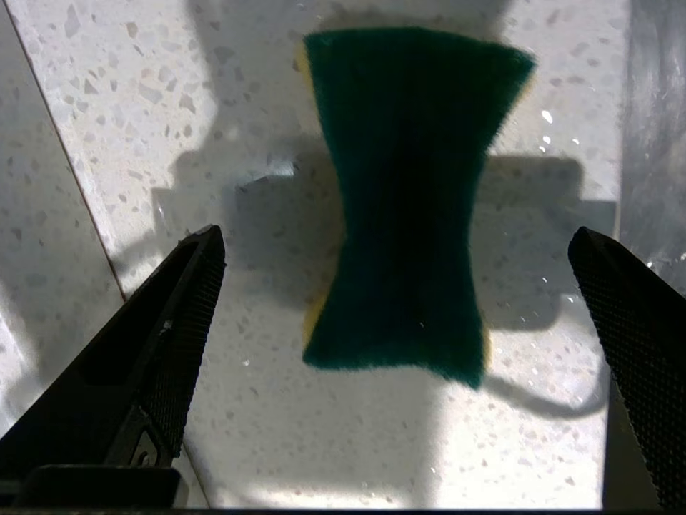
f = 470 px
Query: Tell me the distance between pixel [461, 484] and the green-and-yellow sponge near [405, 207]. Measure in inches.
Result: 5.7 inches
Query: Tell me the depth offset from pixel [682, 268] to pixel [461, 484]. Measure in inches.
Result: -6.0 inches
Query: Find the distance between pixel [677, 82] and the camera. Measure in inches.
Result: 12.8 inches
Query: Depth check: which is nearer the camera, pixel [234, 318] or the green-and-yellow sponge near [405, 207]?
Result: the green-and-yellow sponge near [405, 207]
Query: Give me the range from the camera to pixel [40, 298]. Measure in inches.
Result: 5.5 inches
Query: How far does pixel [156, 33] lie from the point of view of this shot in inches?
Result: 5.7 inches
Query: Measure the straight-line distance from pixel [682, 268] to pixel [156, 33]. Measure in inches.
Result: 15.9 inches
